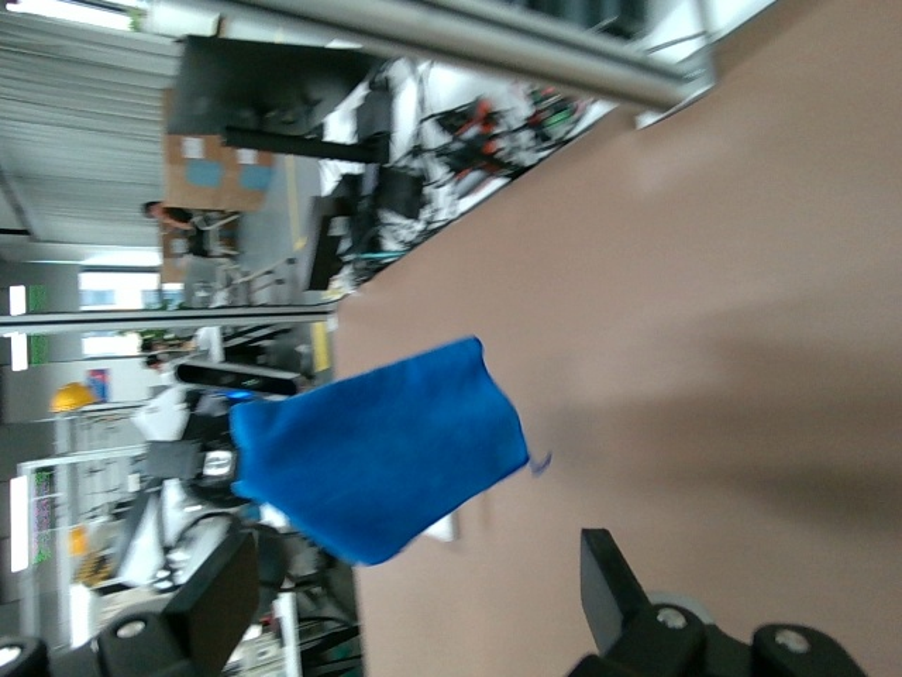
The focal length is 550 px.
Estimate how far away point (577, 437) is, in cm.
71.3
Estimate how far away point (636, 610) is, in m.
0.11
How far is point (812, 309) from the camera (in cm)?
45.1
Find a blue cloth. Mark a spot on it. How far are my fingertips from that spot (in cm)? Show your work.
Where the fingertips would meet: at (418, 539), depth: about 16.4 cm
Blue cloth: at (368, 457), depth: about 40.7 cm
Ahead = object depth - fingertip depth = 40.7 - 16.4 = 24.3 cm
Right of the fingertips: about -5.3 cm
Down from the fingertips: about 2.8 cm
Straight-line distance = sqrt(ahead^2 + right^2 + down^2) = sqrt(24.3^2 + (-5.3)^2 + 2.8^2) = 25.0 cm
